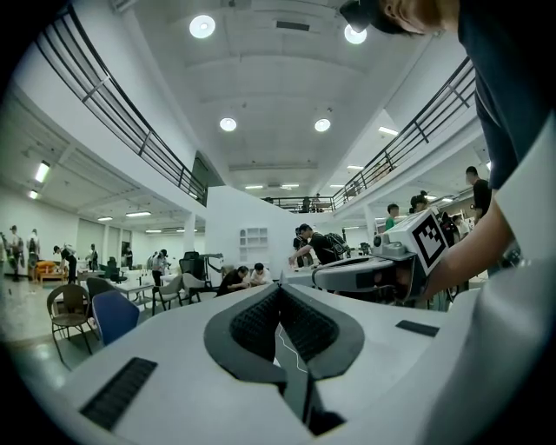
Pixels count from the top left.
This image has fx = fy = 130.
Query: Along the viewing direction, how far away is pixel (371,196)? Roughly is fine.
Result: around 174 in
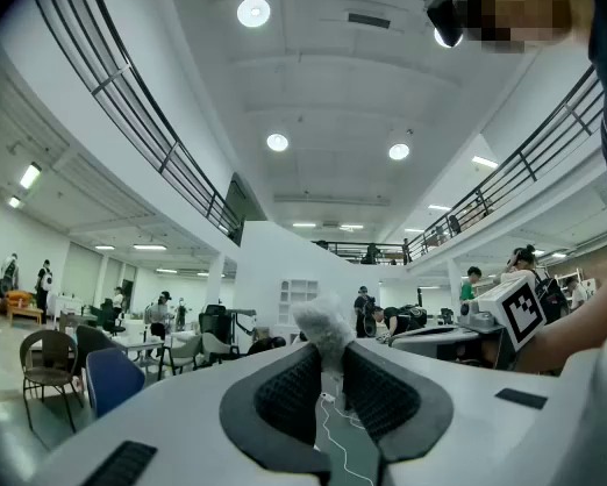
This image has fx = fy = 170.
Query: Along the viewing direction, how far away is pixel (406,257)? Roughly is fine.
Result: around 269 in
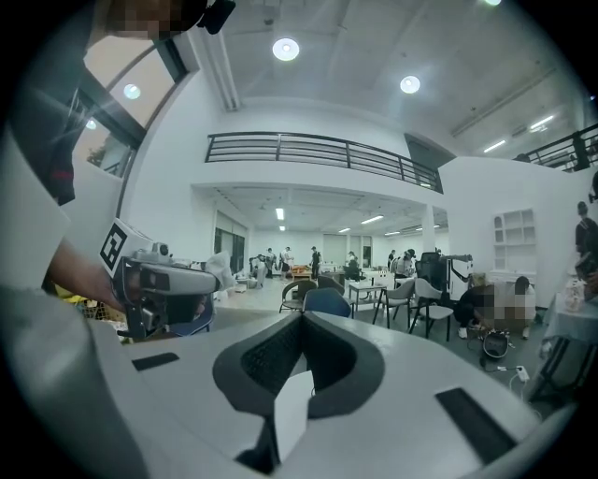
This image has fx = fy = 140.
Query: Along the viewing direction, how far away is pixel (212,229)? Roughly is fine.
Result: around 142 in
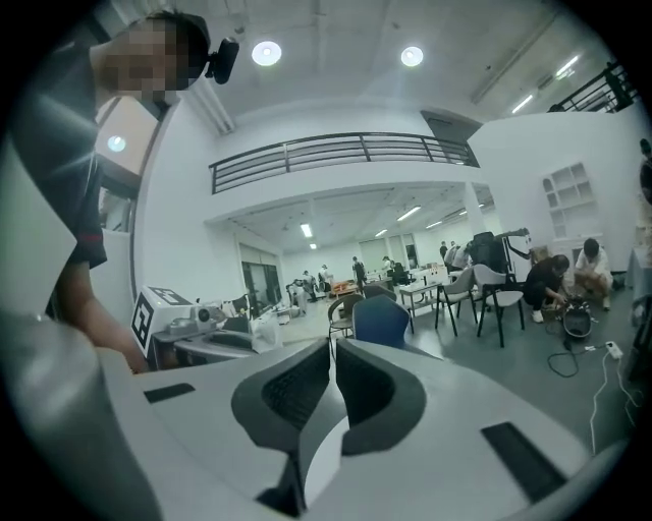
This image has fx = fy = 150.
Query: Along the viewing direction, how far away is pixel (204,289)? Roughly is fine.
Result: around 90 in
